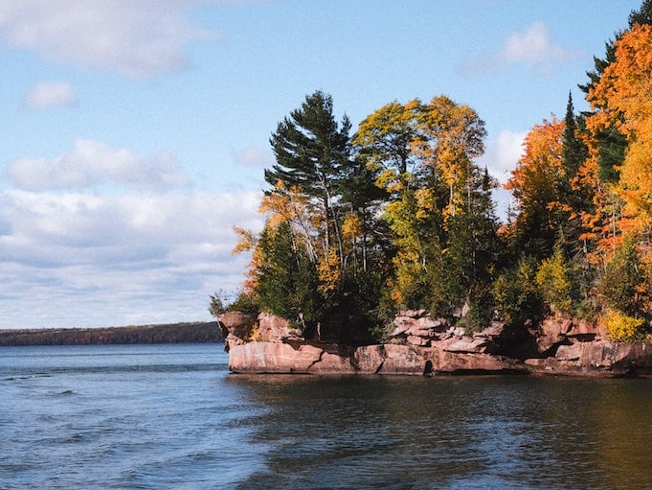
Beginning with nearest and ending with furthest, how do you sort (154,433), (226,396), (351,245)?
1. (154,433)
2. (226,396)
3. (351,245)

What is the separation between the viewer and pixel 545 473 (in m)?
19.3

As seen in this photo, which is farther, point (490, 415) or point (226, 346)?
point (226, 346)

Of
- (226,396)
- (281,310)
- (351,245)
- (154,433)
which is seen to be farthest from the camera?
(351,245)

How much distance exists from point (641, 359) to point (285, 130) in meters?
38.7

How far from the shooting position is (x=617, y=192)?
5020 centimetres

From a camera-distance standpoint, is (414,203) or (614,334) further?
(414,203)

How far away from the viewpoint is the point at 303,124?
7180cm

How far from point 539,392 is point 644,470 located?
22.0 metres

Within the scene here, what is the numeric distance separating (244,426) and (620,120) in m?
40.0

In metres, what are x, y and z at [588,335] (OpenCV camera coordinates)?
(18.19, 6.26, 52.32)

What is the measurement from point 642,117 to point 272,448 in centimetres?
3638

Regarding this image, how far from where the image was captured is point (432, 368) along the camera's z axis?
2278 inches

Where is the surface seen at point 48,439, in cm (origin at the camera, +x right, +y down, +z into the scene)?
(-1055, 738, 2802)

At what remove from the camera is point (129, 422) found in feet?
109

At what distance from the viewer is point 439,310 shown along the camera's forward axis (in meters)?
58.4

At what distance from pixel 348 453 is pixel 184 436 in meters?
7.52

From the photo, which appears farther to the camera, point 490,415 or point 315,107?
point 315,107

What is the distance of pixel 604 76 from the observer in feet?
179

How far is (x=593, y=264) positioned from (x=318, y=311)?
21.6 meters

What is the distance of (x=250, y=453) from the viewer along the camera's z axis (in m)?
24.2

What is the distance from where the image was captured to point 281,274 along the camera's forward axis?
206 feet

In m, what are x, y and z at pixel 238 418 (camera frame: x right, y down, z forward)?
(-3.93, 7.81, 33.49)
